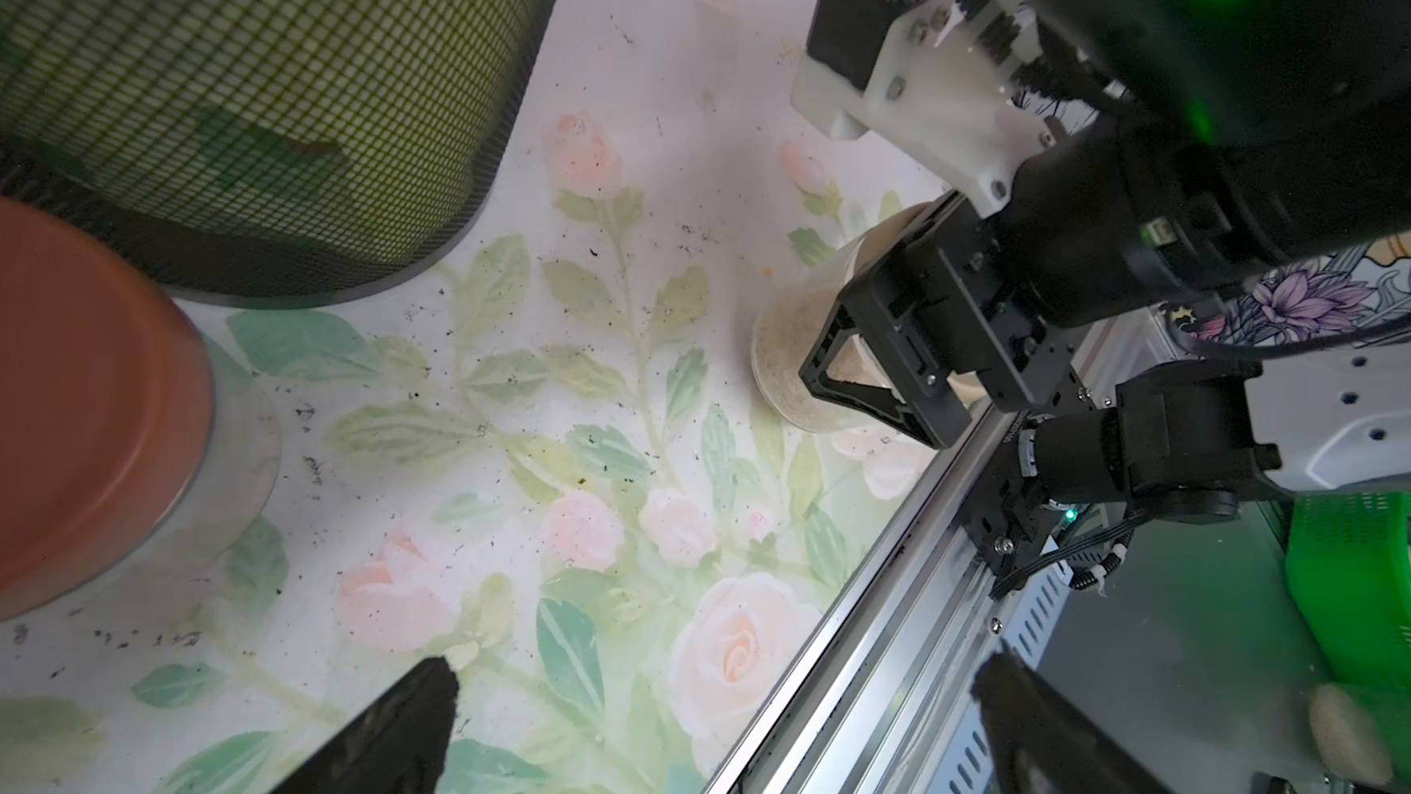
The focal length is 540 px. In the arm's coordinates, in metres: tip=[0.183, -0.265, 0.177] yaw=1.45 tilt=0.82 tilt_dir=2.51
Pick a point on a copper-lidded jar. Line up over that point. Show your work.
Copper-lidded jar: pixel (95, 419)
Spot straight below the gripper: (547, 585)
Offset right in the image ≈ -0.114 m
Offset up in the image ≈ 0.048 m
Image right, in the arm's axes = (cos(yaw), sin(yaw)) = (cos(1.45), sin(1.45)) = (0.121, 0.993)
Image up, in the arm's axes = (-sin(yaw), cos(yaw)) = (-0.993, 0.121)
Move = offset right · image right + offset up · image up = -0.114 · (0.121, 0.993) + 0.048 · (-0.993, 0.121) = (-0.061, -0.107) m
Goal = tip + move = (0.183, -0.265) + (-0.061, -0.107) = (0.122, -0.372) m
Distance to move = √((-0.061)² + (-0.107)²) = 0.123 m
Lined up before the move (within 0.02 m)? 0.123 ≥ 0.02, so no
